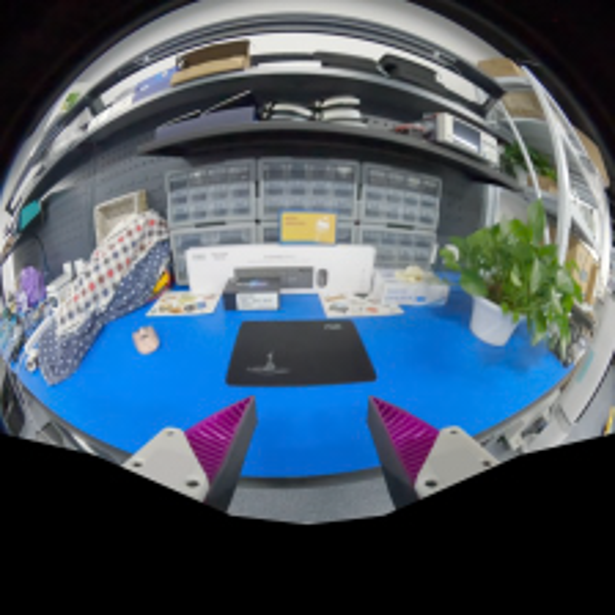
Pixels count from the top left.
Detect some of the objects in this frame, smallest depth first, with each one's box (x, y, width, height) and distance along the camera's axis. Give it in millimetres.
beige computer mouse: [132, 327, 27, 27]; 440 mm
black mouse pad: [225, 321, 151, 66]; 459 mm
small black box: [222, 277, 58, 33]; 585 mm
clear plastic container: [167, 159, 88, 69]; 601 mm
yellow card: [280, 211, 58, 33]; 605 mm
clear plastic container: [258, 156, 102, 64]; 611 mm
sticker sheet: [148, 291, 72, 25]; 629 mm
clear plastic container: [360, 165, 82, 63]; 636 mm
sticker sheet: [318, 294, 86, 24]; 641 mm
clear plastic container: [170, 222, 85, 64]; 661 mm
clear plastic container: [255, 222, 102, 22]; 668 mm
white keyboard box: [187, 244, 189, 50]; 671 mm
clear plastic container: [357, 225, 80, 44]; 724 mm

